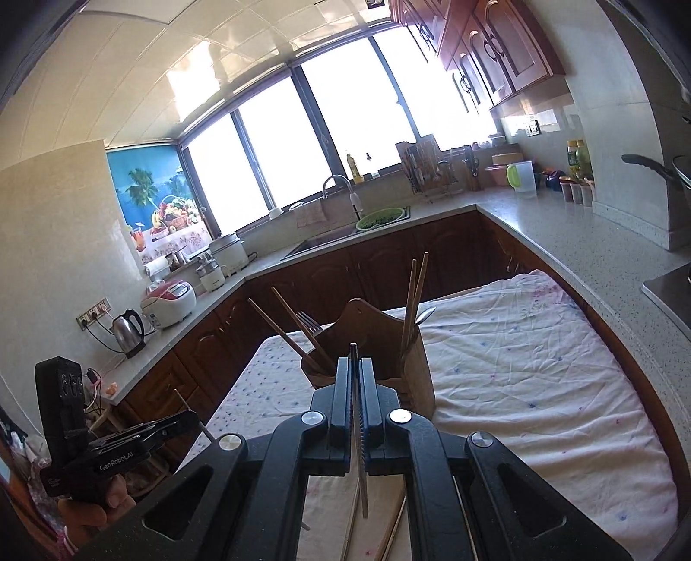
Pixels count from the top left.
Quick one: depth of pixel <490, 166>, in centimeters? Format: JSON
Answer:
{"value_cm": 139.6}
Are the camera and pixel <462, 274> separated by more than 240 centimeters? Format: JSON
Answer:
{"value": false}
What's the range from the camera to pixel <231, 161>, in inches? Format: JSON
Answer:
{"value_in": 78.4}
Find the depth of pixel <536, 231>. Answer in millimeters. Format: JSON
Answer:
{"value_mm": 602}
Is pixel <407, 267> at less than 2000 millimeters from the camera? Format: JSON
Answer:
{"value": true}
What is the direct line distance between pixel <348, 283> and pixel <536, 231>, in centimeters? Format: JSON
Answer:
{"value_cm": 104.3}
